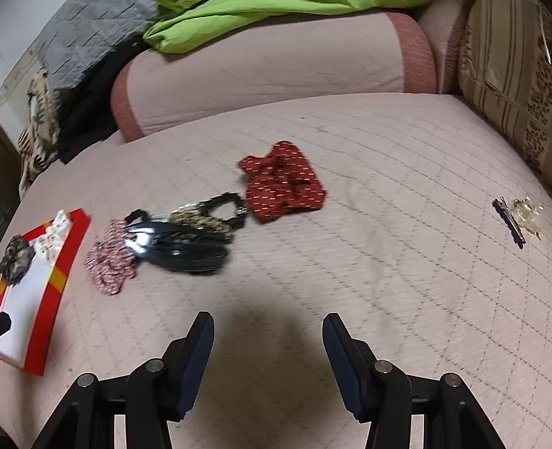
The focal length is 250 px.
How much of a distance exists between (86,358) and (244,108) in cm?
52.8

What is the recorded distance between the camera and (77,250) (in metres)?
0.284

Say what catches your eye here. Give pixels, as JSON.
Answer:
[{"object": "clear ornament", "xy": [517, 217]}]

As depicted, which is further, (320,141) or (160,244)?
(320,141)

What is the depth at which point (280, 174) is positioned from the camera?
26.2 centimetres

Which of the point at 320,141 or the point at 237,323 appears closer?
the point at 237,323

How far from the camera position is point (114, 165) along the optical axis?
444 millimetres

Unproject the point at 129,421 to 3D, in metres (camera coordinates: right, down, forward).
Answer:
(-0.039, 0.051, 0.041)

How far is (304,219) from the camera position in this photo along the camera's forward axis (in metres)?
0.242

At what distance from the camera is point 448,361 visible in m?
0.125

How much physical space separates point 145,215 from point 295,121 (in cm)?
26.6

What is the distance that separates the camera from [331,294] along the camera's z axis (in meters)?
0.186

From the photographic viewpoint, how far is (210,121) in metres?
0.452

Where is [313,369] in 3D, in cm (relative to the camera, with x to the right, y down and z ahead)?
(2.7, 10.1, 15.0)

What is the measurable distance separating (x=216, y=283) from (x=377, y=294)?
0.458 ft

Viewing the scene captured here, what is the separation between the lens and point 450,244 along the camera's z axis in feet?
0.614

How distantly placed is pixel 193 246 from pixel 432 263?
0.692 ft

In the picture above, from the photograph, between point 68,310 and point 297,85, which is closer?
point 68,310
